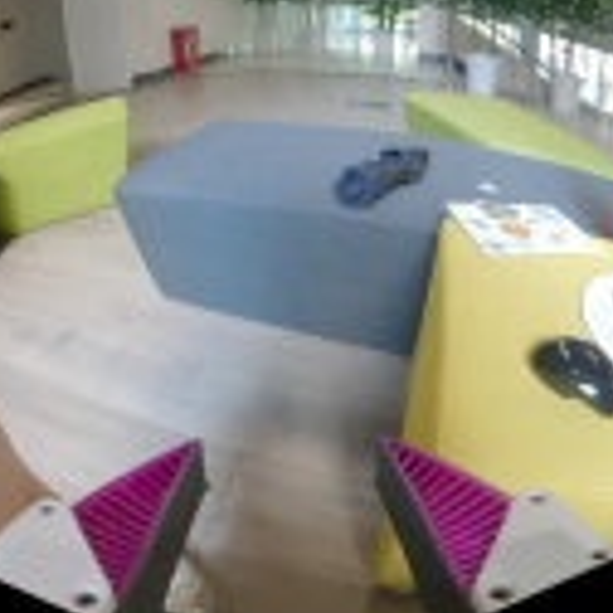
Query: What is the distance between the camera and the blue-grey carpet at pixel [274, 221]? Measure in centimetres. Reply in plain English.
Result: From where the picture was taken, the blue-grey carpet at pixel [274, 221] is about 74.1cm away.
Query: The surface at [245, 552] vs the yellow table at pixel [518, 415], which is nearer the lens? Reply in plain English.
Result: Looking at the surface at [245, 552] and the yellow table at pixel [518, 415], what sits nearer the lens is the yellow table at pixel [518, 415].
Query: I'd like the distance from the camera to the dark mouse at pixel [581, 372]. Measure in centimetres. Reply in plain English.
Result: The dark mouse at pixel [581, 372] is at a depth of 29.7cm.
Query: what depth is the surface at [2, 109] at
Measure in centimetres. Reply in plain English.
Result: Measured from the camera, the surface at [2, 109] is 432.8cm away.
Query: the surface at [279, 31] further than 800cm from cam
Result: No.
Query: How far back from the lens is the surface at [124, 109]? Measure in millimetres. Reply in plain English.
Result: The distance between the lens and the surface at [124, 109] is 1397mm.
